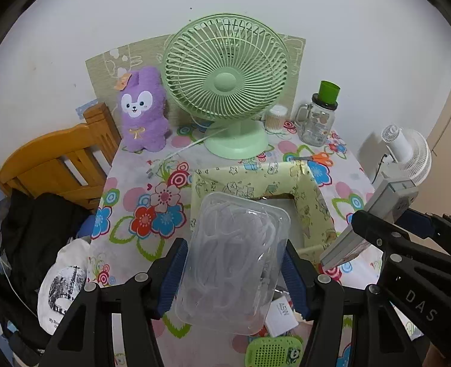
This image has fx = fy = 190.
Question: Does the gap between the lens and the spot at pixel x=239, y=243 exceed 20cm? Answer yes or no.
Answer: No

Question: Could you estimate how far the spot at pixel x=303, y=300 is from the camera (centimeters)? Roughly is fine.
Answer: I'd estimate 6cm.

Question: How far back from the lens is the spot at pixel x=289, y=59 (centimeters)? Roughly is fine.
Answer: 24cm.

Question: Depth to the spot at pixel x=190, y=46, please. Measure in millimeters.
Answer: Around 213mm.

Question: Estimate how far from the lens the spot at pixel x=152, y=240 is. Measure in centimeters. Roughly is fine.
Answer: 32cm or so.

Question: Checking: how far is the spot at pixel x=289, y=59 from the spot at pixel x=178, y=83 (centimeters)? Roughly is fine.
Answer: Somewhere around 18cm.

